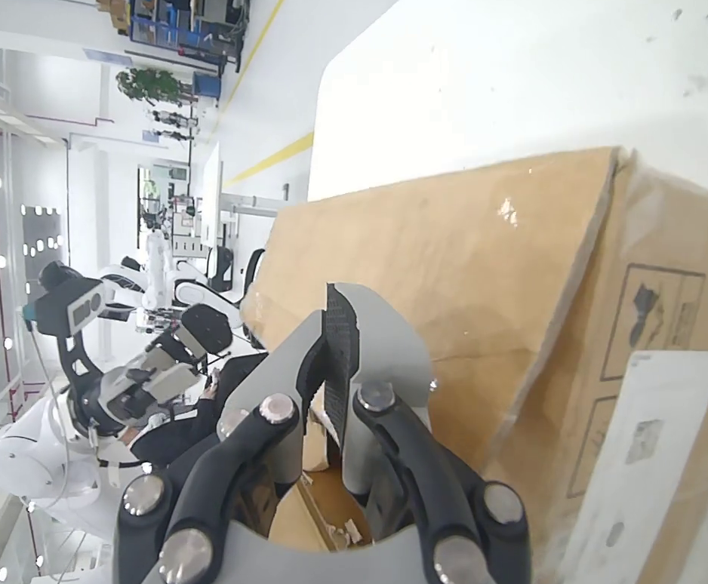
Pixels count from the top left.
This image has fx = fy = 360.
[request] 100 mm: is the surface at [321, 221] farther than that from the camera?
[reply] yes
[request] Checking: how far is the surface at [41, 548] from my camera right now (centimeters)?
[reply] 453.8 cm
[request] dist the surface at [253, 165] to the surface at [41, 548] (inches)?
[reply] 243.5 in
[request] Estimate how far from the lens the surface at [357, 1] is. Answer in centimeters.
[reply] 185.6 cm
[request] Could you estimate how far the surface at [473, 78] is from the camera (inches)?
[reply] 13.9 in
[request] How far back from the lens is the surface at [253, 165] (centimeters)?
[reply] 370.1 cm
